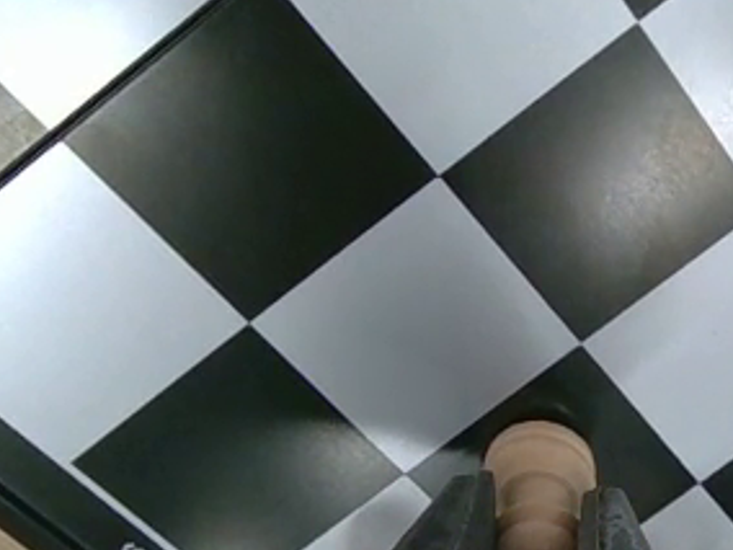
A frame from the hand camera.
Input: How far is the spot at [70, 50] to the light tan pawn at [538, 481], in mm?
Output: 77
Input: How much distance separates the camera from the light tan pawn at [538, 481], in mm?
Output: 145
Input: So how far away from us is the spot at [70, 50] in this picture, in mm?
Output: 138
Input: How much distance lies between the spot at [218, 324] and the spot at [60, 313], point to point, in mm?
Output: 19
Input: I want to know how far the spot at [89, 463] is from the spot at [37, 241]. (Unit: mm)
Output: 32
Input: How far is the spot at [37, 241] from me, looking through this camera, in mm?
Output: 147
Input: How far back from the lens is the spot at [60, 313], in mm?
Output: 151
Input: How far does the camera sit from the spot at [207, 179], in mm?
Output: 144
